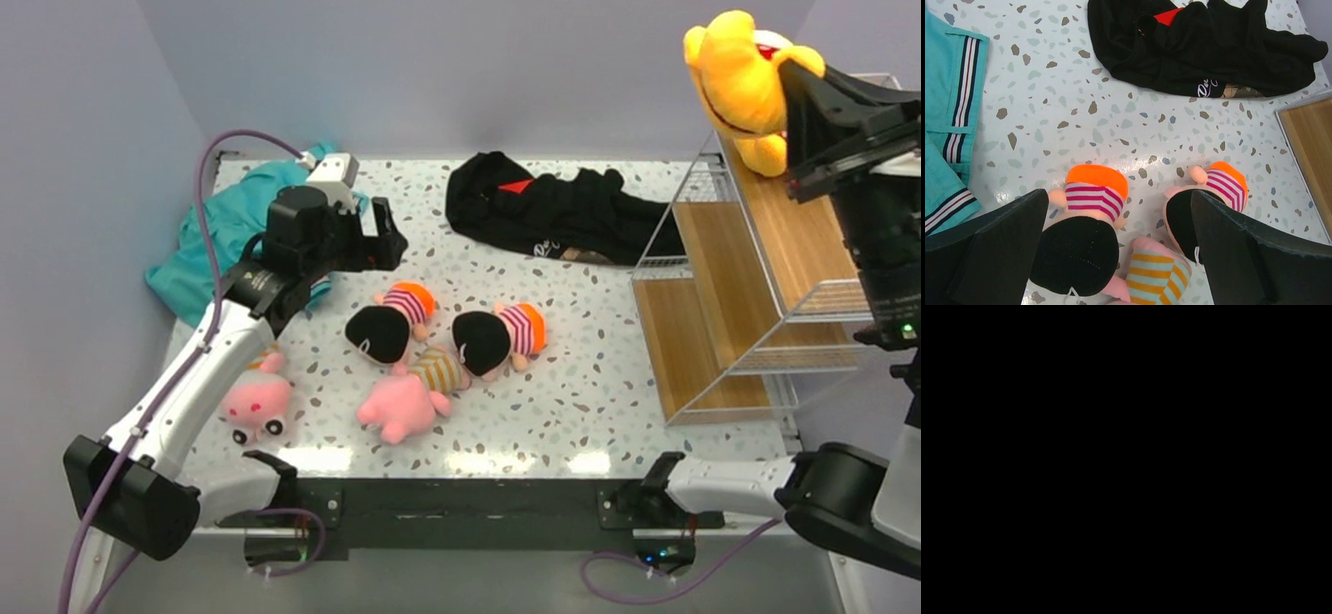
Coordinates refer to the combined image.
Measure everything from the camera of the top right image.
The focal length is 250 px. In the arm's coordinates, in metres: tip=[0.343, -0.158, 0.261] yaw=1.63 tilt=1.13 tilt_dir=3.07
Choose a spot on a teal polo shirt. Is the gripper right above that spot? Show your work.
Teal polo shirt: pixel (947, 114)
Going straight down, the gripper lands at: (1086, 209)
Offset right in the picture ≈ -0.190 m
Offset up in the picture ≈ 0.126 m
Picture right, in the arm's axes = (cos(yaw), sin(yaw)) = (cos(1.63), sin(1.63)) = (-0.059, 0.998)
Picture up, in the arm's axes = (-sin(yaw), cos(yaw)) = (-0.998, -0.059)
Move = offset right * picture right + offset up * picture up = -0.190 * (-0.059, 0.998) + 0.126 * (-0.998, -0.059) = (-0.115, -0.197) m
New position = tip + move = (0.343, -0.158) + (-0.115, -0.197) = (0.228, -0.355) m
Distance to move = sqrt((-0.115)^2 + (-0.197)^2) = 0.228 m
Lined up (within 0.02 m)? 0.228 >= 0.02, so no
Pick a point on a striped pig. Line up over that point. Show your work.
Striped pig: pixel (1160, 280)
Going straight down, the gripper lands at: (1086, 209)
Offset right in the picture ≈ 0.098 m
Offset up in the picture ≈ -0.088 m
Picture right, in the arm's axes = (cos(yaw), sin(yaw)) = (cos(1.63), sin(1.63)) = (-0.059, 0.998)
Picture up, in the arm's axes = (-sin(yaw), cos(yaw)) = (-0.998, -0.059)
Move = offset right * picture right + offset up * picture up = 0.098 * (-0.059, 0.998) + (-0.088) * (-0.998, -0.059) = (0.082, 0.103) m
New position = tip + move = (0.343, -0.158) + (0.082, 0.103) = (0.425, -0.055) m
Distance to move = sqrt(0.082^2 + 0.103^2) = 0.132 m
Lined up before moving (within 0.02 m)? 0.132 >= 0.02, so no
